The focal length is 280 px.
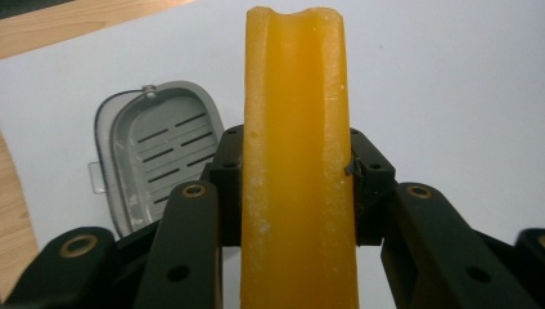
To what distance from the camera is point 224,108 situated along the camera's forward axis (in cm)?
25.6

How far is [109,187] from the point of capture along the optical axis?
18.1cm

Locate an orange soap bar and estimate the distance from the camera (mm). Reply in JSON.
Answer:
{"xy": [296, 160], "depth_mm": 84}

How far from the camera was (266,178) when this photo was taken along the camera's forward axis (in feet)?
0.270

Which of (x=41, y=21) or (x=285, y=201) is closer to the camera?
(x=285, y=201)

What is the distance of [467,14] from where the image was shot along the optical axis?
1.086ft

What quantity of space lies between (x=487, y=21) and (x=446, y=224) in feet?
1.276

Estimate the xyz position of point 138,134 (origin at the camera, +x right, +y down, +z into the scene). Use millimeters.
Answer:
(-101, -15, 210)

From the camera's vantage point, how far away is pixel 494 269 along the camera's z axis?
0.052 meters

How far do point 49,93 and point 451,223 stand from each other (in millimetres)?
296

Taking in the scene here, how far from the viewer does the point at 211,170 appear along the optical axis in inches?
3.23

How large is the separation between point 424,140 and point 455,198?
61mm

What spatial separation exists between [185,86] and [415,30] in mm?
269

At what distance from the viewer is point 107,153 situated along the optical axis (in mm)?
188

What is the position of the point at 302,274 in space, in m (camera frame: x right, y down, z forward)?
(0.009, 0.034, 0.077)

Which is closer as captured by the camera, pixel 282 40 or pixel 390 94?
pixel 282 40

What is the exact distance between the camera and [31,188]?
0.694 feet

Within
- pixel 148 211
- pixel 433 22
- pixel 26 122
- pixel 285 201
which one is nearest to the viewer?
pixel 285 201
